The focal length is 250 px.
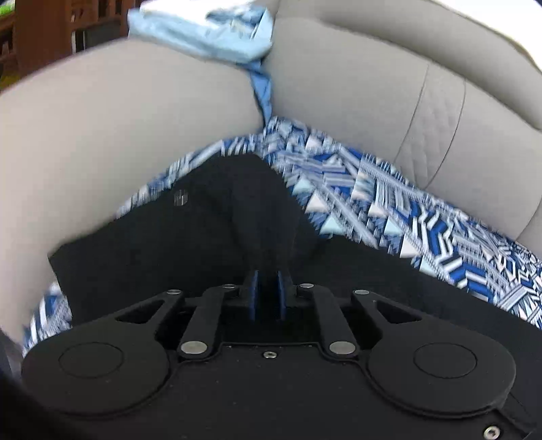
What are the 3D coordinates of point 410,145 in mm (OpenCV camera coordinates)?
(248, -118, 385)

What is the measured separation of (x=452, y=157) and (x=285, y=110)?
1.100ft

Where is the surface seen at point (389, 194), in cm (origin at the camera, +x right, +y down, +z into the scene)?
(18.6, -2.8, 36.4)

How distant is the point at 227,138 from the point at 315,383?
385 millimetres

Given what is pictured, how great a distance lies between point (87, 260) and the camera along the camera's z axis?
18.1 cm

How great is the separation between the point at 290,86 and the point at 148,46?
0.923ft

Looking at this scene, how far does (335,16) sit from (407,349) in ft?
1.77

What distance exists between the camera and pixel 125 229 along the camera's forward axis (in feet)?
0.75

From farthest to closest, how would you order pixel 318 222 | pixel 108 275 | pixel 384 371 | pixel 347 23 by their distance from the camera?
1. pixel 347 23
2. pixel 318 222
3. pixel 108 275
4. pixel 384 371

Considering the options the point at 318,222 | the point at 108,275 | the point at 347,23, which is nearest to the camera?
the point at 108,275

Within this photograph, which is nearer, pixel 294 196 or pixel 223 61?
pixel 294 196

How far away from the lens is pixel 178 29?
34.8 cm

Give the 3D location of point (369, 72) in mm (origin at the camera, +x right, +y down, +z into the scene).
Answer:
(178, -249, 377)

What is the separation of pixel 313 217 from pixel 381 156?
23.1cm

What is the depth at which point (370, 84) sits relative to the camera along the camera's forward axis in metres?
0.38

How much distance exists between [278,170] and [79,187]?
0.26 meters

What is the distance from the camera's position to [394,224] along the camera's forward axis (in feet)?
1.00

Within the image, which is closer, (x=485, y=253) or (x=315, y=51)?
(x=485, y=253)

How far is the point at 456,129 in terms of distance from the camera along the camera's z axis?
0.34 meters

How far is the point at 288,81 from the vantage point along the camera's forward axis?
44.7 cm

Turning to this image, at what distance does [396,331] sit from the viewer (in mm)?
61

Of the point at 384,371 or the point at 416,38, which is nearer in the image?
the point at 384,371

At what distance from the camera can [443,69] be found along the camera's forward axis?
0.33m
